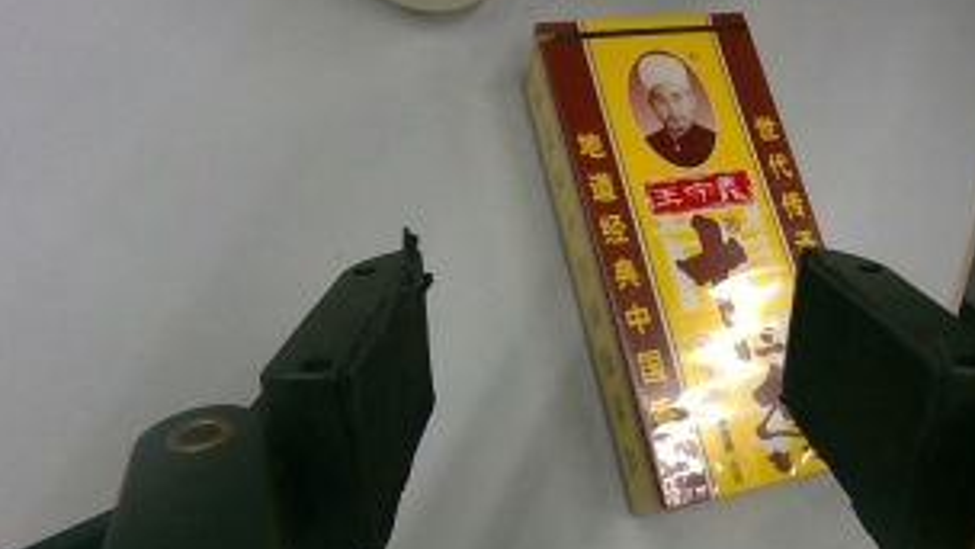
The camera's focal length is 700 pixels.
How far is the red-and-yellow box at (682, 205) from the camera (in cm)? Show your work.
True span ≈ 11.9 cm
Edges: (635, 16), (753, 487)
Span in pixels = √((753 - 635)² + (487 - 16)²) = 486 px
Distance from the camera = focal length × true span / span in pixels = 700 × 11.9 / 486 = 17.1 cm
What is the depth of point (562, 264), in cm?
17.9
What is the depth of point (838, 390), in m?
0.095
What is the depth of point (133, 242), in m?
0.156
